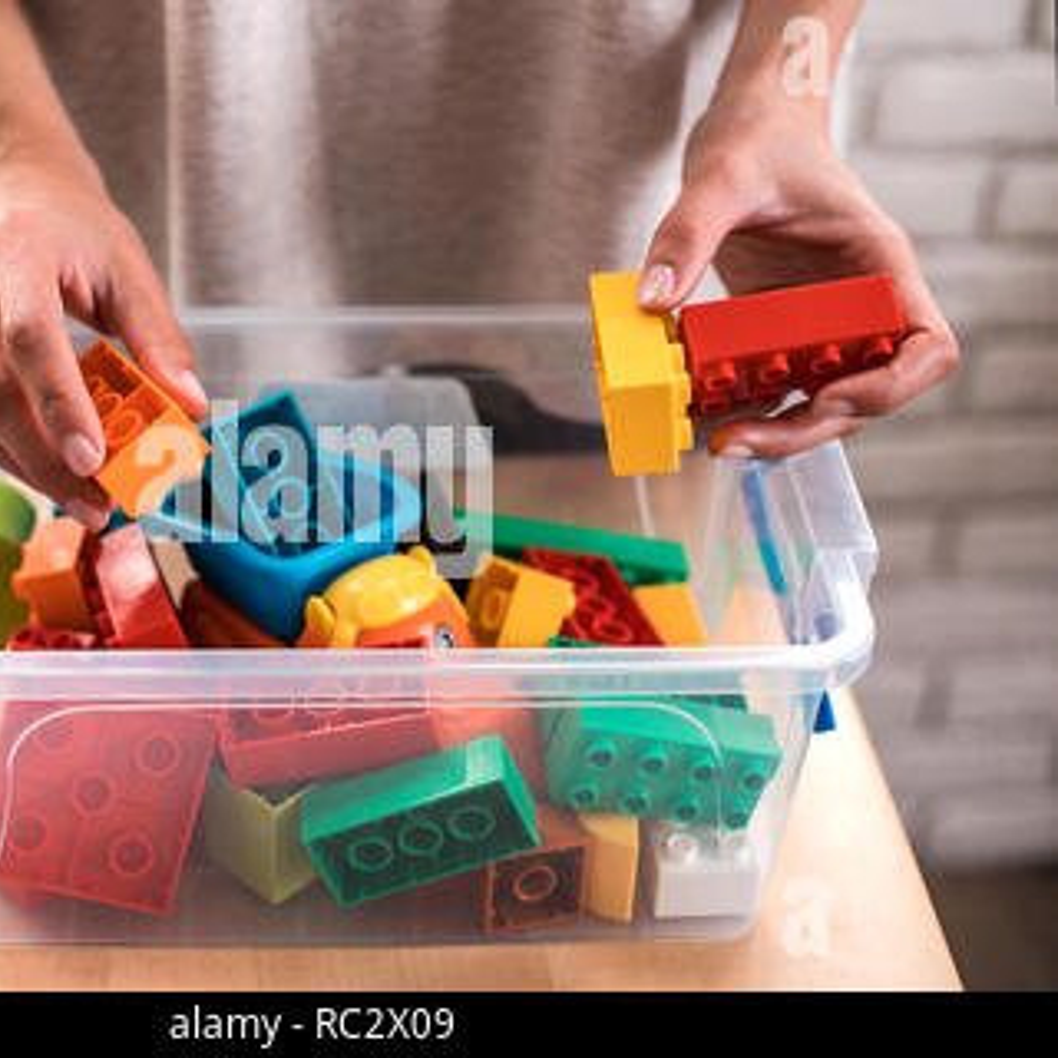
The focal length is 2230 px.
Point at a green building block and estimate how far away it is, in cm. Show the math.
Location: (418, 821)
Endpoints: (309, 851), (527, 791)
Apparent size = √((527 − 309)² + (851 − 791)²) = 226 px
True size ≈ 6.4 cm
Depth = focal length × true size / apparent size = 2230 × 6.4 / 226 = 63.2 cm
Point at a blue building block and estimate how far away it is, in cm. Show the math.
Location: (309, 567)
Endpoints: (226, 596), (418, 500)
Apparent size = √((418 − 226)² + (596 − 500)²) = 215 px
True size ≈ 6.4 cm
Depth = focal length × true size / apparent size = 2230 × 6.4 / 215 = 66.4 cm
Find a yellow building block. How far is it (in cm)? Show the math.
Location: (639, 378)
Endpoints: (616, 272), (659, 471)
Apparent size = √((659 − 616)² + (471 − 272)²) = 204 px
True size ≈ 5.8 cm
Depth = focal length × true size / apparent size = 2230 × 5.8 / 204 = 63.4 cm
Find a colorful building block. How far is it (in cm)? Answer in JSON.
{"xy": [90, 801], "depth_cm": 64.6}
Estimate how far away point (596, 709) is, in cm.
63.2
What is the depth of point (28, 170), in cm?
69.9
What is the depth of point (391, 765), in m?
0.64
